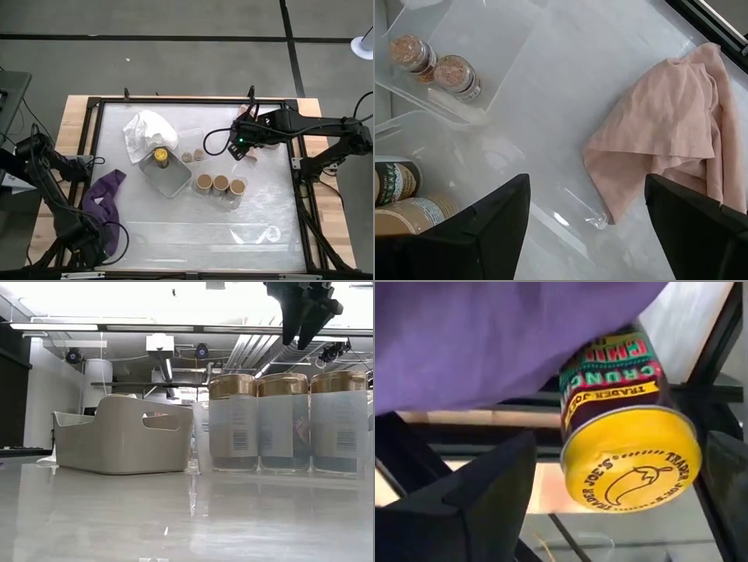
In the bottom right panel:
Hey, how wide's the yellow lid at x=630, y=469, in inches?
2.1 in

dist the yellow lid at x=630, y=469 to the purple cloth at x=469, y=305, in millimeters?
84 mm

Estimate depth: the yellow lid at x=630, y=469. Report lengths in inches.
4.6 in

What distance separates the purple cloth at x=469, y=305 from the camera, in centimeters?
11.1 cm

